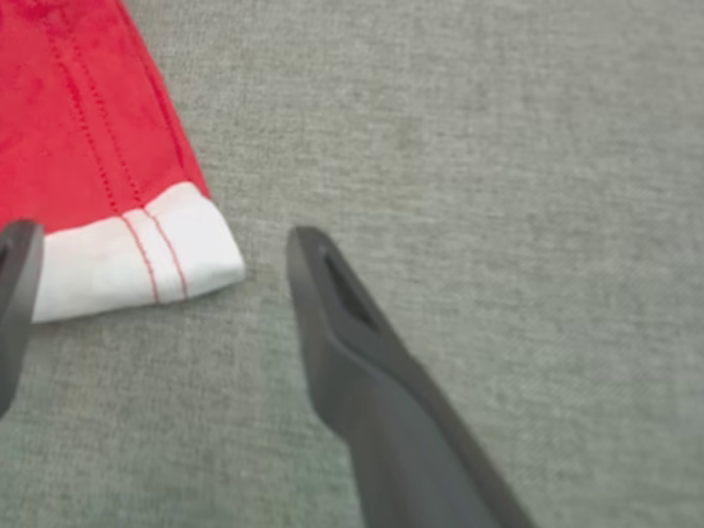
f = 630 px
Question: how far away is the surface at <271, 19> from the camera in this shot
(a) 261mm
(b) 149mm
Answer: (b) 149mm

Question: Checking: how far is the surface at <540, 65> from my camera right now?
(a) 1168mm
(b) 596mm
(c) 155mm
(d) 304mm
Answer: (c) 155mm

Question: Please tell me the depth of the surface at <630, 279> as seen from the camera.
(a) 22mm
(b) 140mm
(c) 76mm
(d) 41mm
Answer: (b) 140mm

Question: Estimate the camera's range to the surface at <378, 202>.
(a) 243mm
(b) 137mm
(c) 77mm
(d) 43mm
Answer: (b) 137mm

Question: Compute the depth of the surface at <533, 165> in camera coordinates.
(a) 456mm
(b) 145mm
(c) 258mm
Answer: (b) 145mm

